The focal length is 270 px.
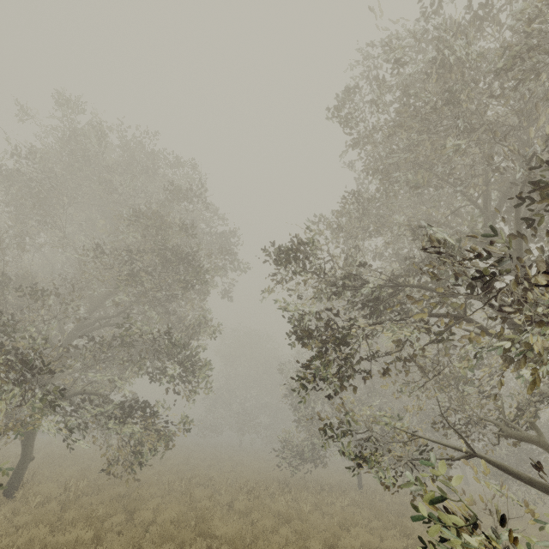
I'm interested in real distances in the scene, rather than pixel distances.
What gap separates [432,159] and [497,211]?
8.97 ft

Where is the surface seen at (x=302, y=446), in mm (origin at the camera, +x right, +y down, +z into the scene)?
(1852, 11425, 18234)

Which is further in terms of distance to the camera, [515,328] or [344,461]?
[344,461]

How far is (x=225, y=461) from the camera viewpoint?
913 inches

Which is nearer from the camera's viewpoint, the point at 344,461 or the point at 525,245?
the point at 525,245

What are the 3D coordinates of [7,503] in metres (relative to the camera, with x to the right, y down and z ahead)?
(-8.63, 7.38, 8.87)

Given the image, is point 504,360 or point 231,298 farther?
point 231,298

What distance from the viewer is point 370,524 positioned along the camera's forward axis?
33.8 ft

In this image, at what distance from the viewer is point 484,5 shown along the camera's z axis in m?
5.17

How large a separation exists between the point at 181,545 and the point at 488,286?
9154mm

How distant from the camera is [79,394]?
10602 mm

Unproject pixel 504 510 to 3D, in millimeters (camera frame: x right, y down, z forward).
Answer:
(12619, 12948, 15039)

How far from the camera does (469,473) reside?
100 ft

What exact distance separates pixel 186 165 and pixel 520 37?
467 inches

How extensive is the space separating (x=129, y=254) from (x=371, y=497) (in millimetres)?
17446

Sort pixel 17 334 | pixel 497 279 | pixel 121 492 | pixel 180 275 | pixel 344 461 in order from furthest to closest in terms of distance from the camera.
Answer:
pixel 344 461 → pixel 17 334 → pixel 121 492 → pixel 180 275 → pixel 497 279

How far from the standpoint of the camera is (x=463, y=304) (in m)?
3.12

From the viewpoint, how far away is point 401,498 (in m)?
14.6

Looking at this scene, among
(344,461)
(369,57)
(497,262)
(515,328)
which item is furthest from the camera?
(344,461)

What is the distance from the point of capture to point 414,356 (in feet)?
16.9

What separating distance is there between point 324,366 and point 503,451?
1688 cm

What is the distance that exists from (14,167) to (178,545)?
1602 centimetres
